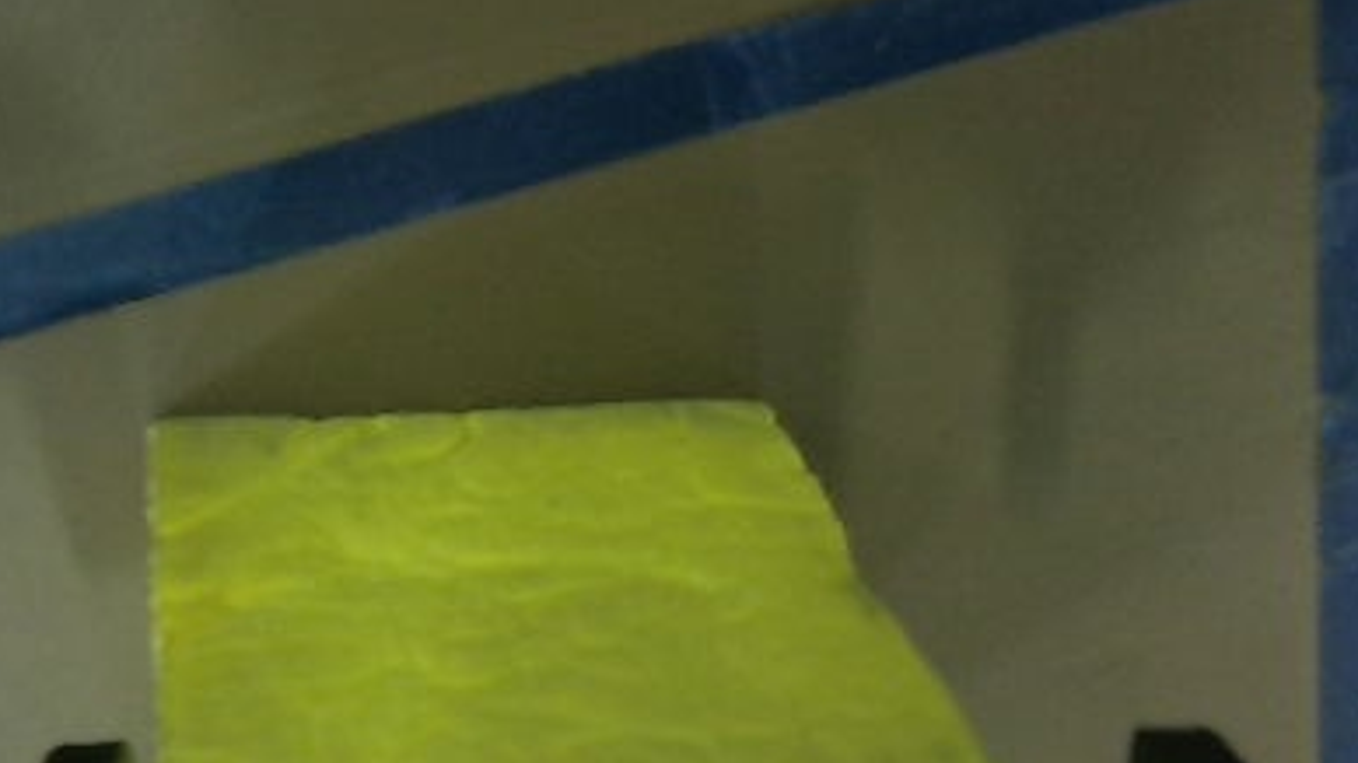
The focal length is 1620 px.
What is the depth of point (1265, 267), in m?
0.171
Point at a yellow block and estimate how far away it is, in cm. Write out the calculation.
Position in the image: (547, 729)
Edges: (159, 714), (957, 714)
Apparent size = 957 - 159 = 798 px
Real size ≈ 6.0 cm
Depth = focal length × real size / apparent size = 1620 × 6.0 / 798 = 12.2 cm
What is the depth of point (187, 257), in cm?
14.8
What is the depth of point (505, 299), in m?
0.156
